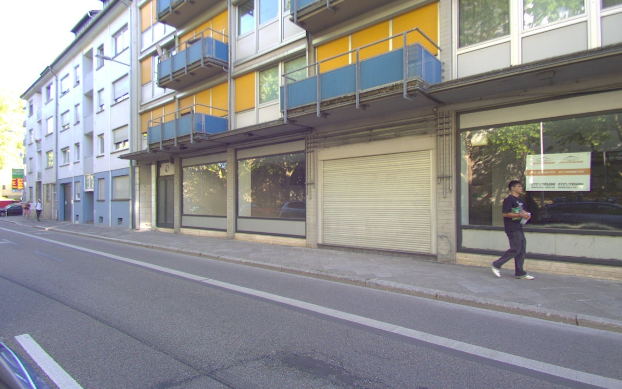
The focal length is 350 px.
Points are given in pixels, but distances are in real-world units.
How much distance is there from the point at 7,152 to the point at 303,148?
88.6 metres

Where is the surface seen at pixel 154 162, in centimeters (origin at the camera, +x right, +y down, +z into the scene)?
(-776, -154, 1705)

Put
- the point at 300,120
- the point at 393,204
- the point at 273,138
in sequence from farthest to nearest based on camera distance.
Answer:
1. the point at 273,138
2. the point at 300,120
3. the point at 393,204

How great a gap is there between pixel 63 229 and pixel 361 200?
20160 millimetres

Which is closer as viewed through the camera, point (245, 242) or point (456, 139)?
point (456, 139)

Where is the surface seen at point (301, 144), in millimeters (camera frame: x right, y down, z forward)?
(-302, -1538, 10944)

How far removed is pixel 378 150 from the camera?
9.20m

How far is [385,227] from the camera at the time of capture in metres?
9.08

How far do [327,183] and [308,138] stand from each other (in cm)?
145

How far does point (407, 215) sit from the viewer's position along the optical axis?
8.71 metres

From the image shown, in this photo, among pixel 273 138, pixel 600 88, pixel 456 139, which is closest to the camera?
pixel 600 88

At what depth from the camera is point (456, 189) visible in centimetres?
786

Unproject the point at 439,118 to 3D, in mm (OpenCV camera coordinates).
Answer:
(2950, -1701, 8125)

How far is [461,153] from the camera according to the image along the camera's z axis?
7896 mm

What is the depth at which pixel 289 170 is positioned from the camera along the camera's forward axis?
2112 cm

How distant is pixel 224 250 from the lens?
10552 millimetres

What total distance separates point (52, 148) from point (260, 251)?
28.7m

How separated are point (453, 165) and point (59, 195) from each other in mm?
31212

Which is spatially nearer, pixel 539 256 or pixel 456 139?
pixel 539 256

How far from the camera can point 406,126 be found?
8.59 metres

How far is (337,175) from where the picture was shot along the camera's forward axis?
33.0 ft

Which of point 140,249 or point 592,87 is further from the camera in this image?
point 140,249

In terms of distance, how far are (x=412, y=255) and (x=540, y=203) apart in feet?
43.4
